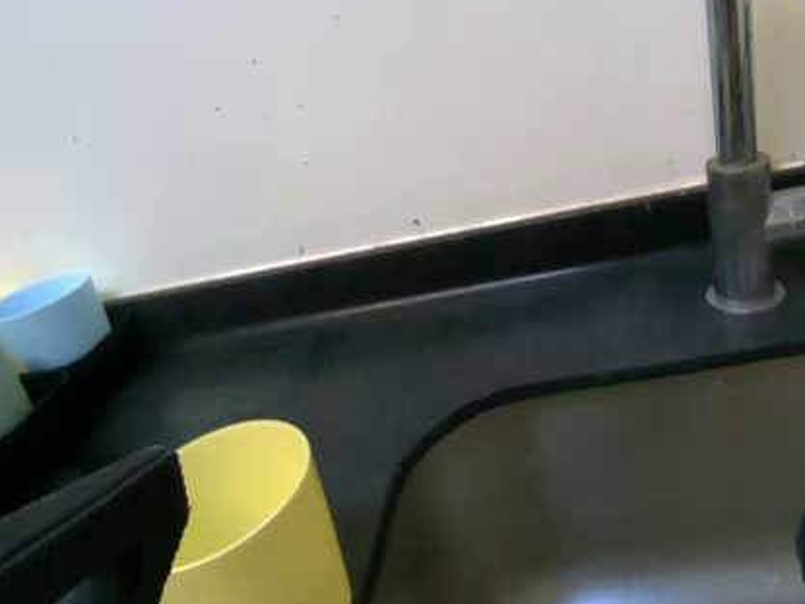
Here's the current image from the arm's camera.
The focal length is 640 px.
If the yellow cup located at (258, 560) were moved to the other side of the faucet, which way would it travel in the picture, left or right?
A. left
B. right

B

Is a leftward move in the image the correct choice for getting from the faucet to the yellow cup?
A. no
B. yes

B

If this photo were converted to a disparity image with closer points shown lighter, which would be darker, the faucet or the yellow cup?
A. the faucet
B. the yellow cup

A

Would the lens need a longer focus distance for the yellow cup than for the faucet?
A. yes
B. no

B

